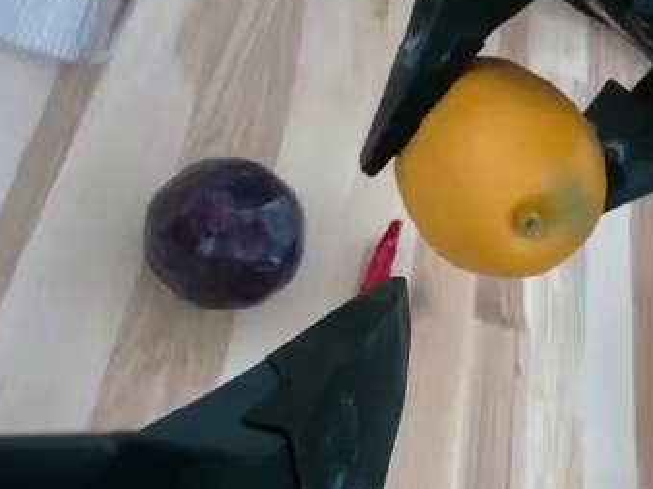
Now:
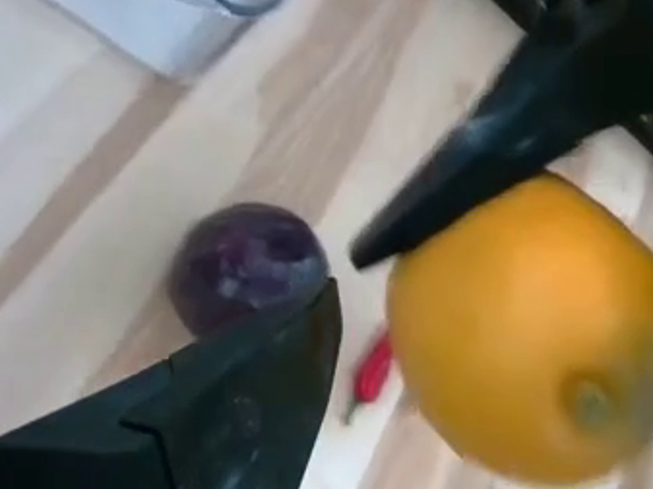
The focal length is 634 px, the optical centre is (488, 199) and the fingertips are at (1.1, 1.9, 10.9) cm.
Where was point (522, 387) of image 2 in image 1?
[487, 220]
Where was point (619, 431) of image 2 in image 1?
[557, 234]
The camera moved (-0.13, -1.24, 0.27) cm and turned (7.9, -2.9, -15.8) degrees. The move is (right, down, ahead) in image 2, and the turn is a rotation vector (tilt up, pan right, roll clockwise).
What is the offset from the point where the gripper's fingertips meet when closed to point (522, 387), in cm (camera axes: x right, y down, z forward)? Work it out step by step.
Same point in image 1: (487, 220)
Lens distortion: small
With the camera's turn undone = (487, 220) rotated by (-7.9, 2.9, 15.8) degrees = (501, 311)
Parallax in y = 311 - 387 = -76 px
Pixels from centre = 311 - 199 = 112 px
Depth = (focal length * move down - pixels from centre * move ahead) / parallax = (634 * (-1.24) - 112 * 0.27) / (-76) = (-786.16 - 30.24) / (-76) = -816.4 / (-76) = 10.7 cm
Right of the camera = (x - centre x) * depth / focal length = (522 - 488) * 10.7 / 634 = 0.6 cm
Down from the camera = (y - centre y) * depth / focal length = (387 - 199) * 10.7 / 634 = 3.2 cm
Offset = (right, down, depth) - fingertips = (0.6, 3.2, 10.7) - (1.1, 1.9, 10.9) = (-0.5, 1.3, -0.2) cm
Between the fingers? maybe
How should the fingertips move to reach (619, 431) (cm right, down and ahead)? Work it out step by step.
Same point in image 1: (557, 234)
Lens distortion: small
With the camera's turn undone = (557, 234) rotated by (-7.9, 2.9, 15.8) degrees = (566, 345)
Parallax in y = 345 - 431 = -86 px
Pixels from centre = 345 - 199 = 146 px
Depth = (focal length * move down - pixels from centre * move ahead) / parallax = (634 * (-1.24) - 146 * 0.27) / (-86) = (-786.16 - 39.42) / (-86) = -825.58 / (-86) = 9.6 cm
Right of the camera = (x - centre x) * depth / focal length = (619 - 488) * 9.6 / 634 = 2.0 cm
Down from the camera = (y - centre y) * depth / focal length = (431 - 199) * 9.6 / 634 = 3.5 cm
Offset = (right, down, depth) - fingertips = (2.0, 3.5, 9.6) - (1.1, 1.9, 10.9) = (0.9, 1.6, -1.3) cm
Between the fingers? maybe
